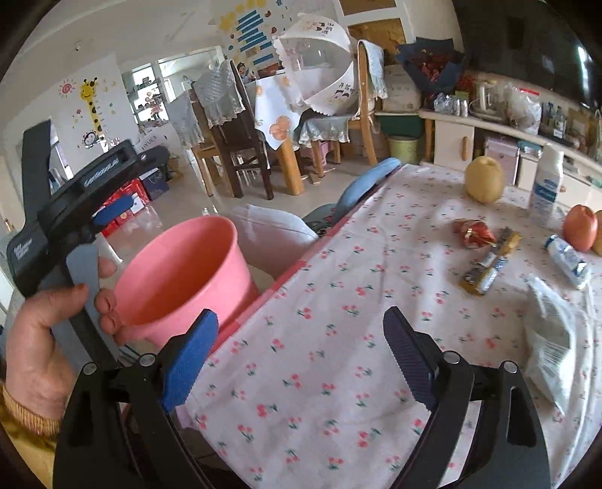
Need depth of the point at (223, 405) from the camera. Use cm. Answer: 16.8 centimeters from the camera.
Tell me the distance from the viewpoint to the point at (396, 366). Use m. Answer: The depth is 0.168 meters.
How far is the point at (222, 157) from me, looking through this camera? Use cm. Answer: Somewhere near 150.8 centimeters.
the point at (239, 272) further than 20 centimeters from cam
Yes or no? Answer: Yes
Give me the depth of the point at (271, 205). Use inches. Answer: Estimated at 57.3 inches.
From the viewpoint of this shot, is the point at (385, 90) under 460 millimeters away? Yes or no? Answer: No
